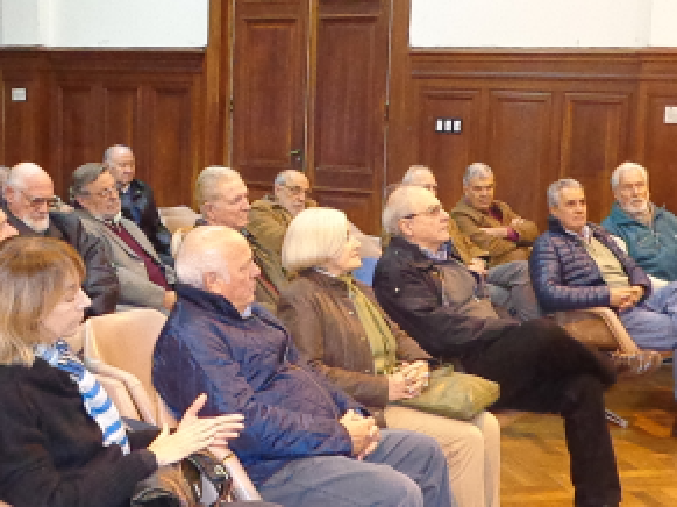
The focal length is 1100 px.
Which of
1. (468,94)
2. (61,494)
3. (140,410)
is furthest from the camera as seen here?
(468,94)

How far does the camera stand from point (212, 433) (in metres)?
2.36

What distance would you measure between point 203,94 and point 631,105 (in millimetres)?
3114

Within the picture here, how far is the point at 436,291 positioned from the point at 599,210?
11.3ft

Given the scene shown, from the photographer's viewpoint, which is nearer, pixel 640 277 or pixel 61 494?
pixel 61 494

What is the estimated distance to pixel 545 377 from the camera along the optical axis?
3.57 m

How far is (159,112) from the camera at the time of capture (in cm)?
831

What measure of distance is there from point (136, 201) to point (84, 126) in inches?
113

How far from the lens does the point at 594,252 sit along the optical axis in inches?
195

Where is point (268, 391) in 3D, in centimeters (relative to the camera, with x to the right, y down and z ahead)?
(-18, 35, 280)

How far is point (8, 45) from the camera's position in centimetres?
857

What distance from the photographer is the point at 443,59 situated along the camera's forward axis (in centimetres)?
734

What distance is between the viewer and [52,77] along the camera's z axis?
8640 mm

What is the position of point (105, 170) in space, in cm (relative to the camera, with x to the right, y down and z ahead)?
(-105, -37, 498)

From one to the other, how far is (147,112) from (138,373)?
217 inches

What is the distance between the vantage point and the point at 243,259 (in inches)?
110

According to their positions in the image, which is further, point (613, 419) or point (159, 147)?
point (159, 147)

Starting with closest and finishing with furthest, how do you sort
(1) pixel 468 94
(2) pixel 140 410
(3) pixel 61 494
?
(3) pixel 61 494 < (2) pixel 140 410 < (1) pixel 468 94

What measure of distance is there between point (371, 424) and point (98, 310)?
184 centimetres

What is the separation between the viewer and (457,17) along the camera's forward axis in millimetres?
7286

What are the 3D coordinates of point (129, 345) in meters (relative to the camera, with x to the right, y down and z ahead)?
(-0.59, 0.26, 3.09)

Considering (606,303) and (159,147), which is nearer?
(606,303)

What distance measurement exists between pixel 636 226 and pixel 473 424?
8.04 feet
